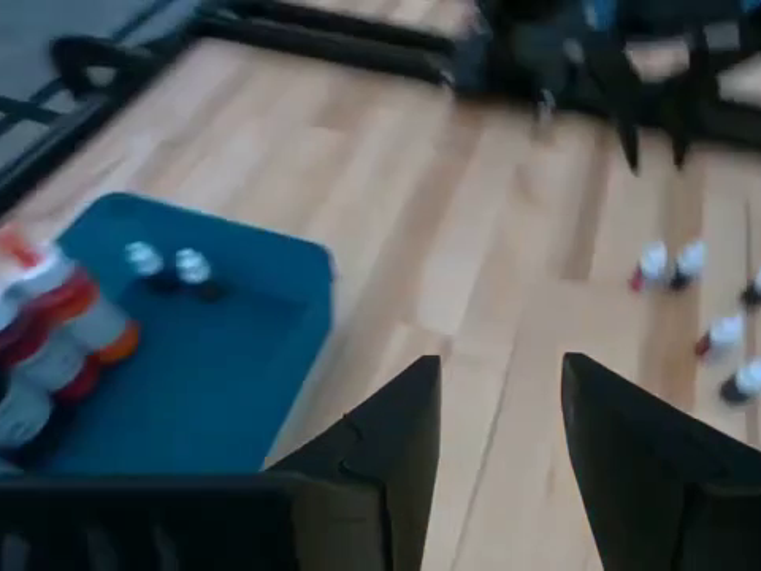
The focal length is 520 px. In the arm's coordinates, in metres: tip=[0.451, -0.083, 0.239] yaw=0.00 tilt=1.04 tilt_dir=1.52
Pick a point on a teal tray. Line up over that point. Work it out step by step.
Teal tray: pixel (181, 414)
Spot straight below the gripper: below the image
Error right in the image ≈ -0.180 m
Error up in the image ≈ 0.099 m
Image right, in the arm's axes = (cos(yaw), sin(yaw)) = (cos(0.00), sin(0.00)) = (1.000, 0.000)
Image up, in the arm's axes = (-sin(yaw), cos(yaw)) = (0.000, 1.000)
Move = error right · image right + error up · image up = -0.180 · (1.000, 0.000) + 0.099 · (0.000, 1.000) = (-0.180, 0.099) m
Goal = tip + move = (0.451, -0.083) + (-0.180, 0.099) = (0.271, 0.016) m
Length of the move = √((-0.180)² + 0.099²) = 0.205 m
Lined up to begin with (within 0.02 m)? 0.205 ≥ 0.02, so no
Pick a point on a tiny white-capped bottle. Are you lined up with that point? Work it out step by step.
Tiny white-capped bottle: pixel (749, 381)
Spot straight below the gripper: below the image
Error right in the image ≈ 0.198 m
Error up in the image ≈ 0.114 m
Image right, in the arm's axes = (cos(yaw), sin(yaw)) = (cos(0.00), sin(0.00)) = (1.000, 0.000)
Image up, in the arm's axes = (-sin(yaw), cos(yaw)) = (0.000, 1.000)
Move = error right · image right + error up · image up = 0.198 · (1.000, 0.000) + 0.114 · (0.000, 1.000) = (0.198, 0.114) m
Goal = tip + move = (0.451, -0.083) + (0.198, 0.114) = (0.649, 0.031) m
Length of the move = √(0.198² + 0.114²) = 0.228 m
Lined up (within 0.02 m)? 0.228 ≥ 0.02, so no
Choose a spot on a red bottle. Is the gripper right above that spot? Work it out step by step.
Red bottle: pixel (45, 359)
Spot straight below the gripper: below the image
Error right in the image ≈ -0.248 m
Error up in the image ≈ 0.109 m
Image right, in the arm's axes = (cos(yaw), sin(yaw)) = (cos(0.00), sin(0.00)) = (1.000, 0.000)
Image up, in the arm's axes = (-sin(yaw), cos(yaw)) = (0.000, 1.000)
Move = error right · image right + error up · image up = -0.248 · (1.000, 0.000) + 0.109 · (0.000, 1.000) = (-0.248, 0.109) m
Goal = tip + move = (0.451, -0.083) + (-0.248, 0.109) = (0.203, 0.026) m
Length of the move = √((-0.248)² + 0.109²) = 0.271 m
Lined up (within 0.02 m)? 0.271 ≥ 0.02, so no
